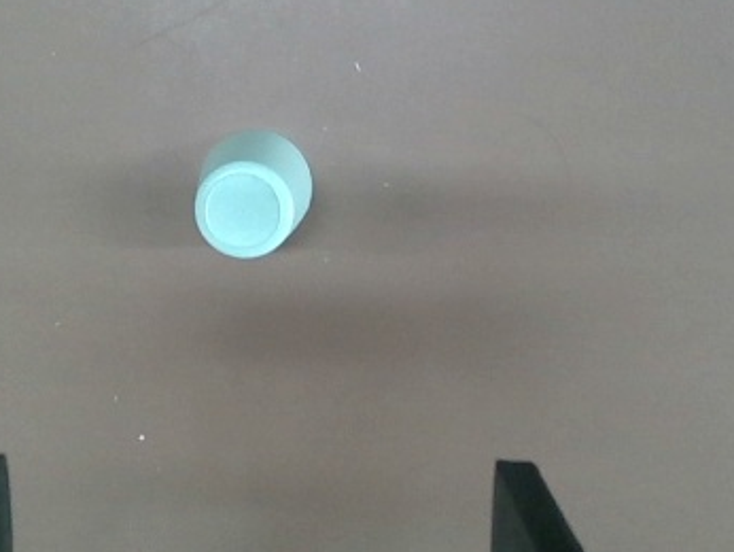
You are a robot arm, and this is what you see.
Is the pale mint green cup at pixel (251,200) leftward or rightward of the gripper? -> Should be left.
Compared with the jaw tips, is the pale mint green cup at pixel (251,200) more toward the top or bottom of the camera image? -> The pale mint green cup at pixel (251,200) is closer to the top edge than the jaw tips.
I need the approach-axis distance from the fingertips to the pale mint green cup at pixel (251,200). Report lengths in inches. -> 11.9 in ahead.
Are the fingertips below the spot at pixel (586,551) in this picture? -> No.
